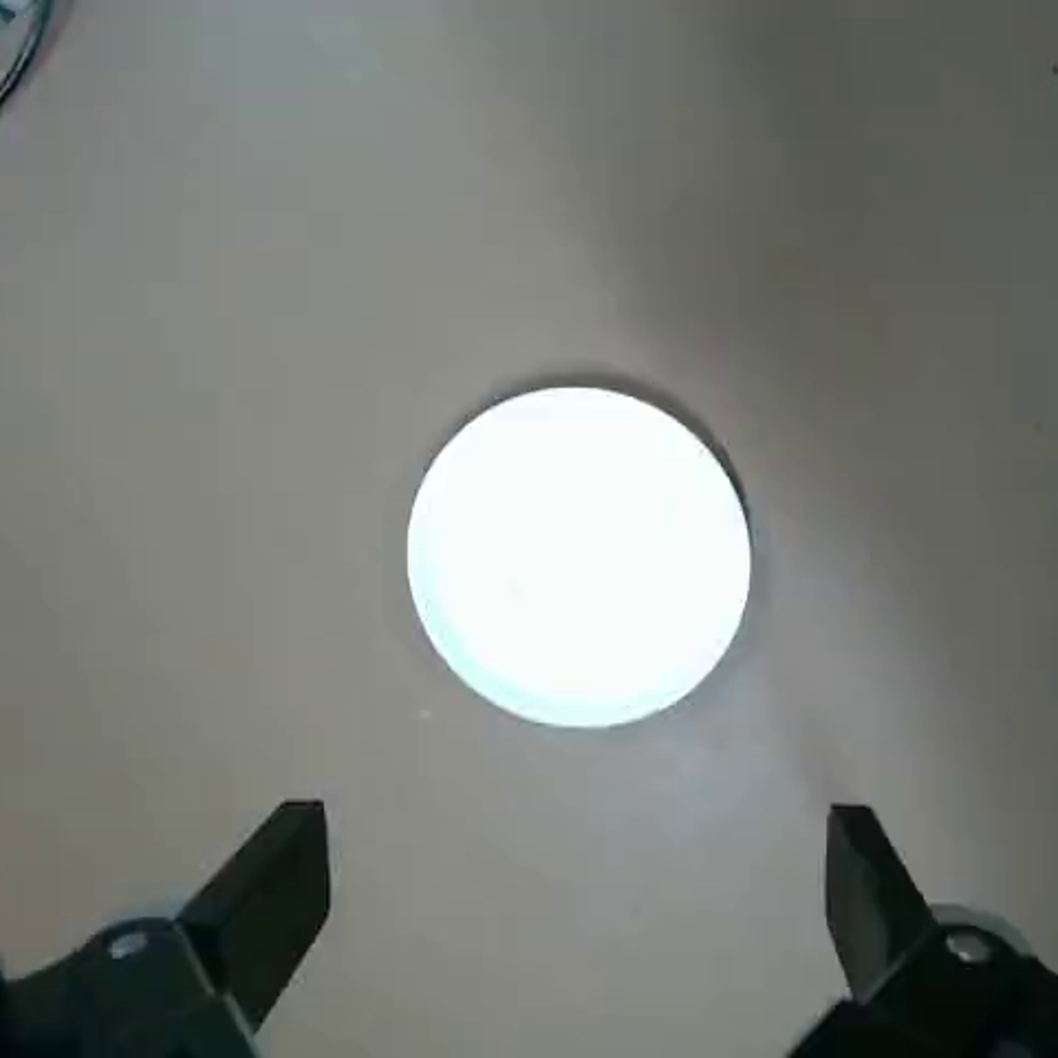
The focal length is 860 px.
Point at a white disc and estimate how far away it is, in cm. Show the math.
Pixel: (583, 538)
Endpoints: (408, 557), (750, 557)
Size in the image = 750 − 408 = 342 px
True size ≈ 18.7 cm
Distance from the camera = focal length × true size ÷ size in the image = 860 × 18.7 ÷ 342 = 47.0 cm
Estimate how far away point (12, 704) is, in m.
0.53
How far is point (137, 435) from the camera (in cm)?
48.8
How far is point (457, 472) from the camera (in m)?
0.47
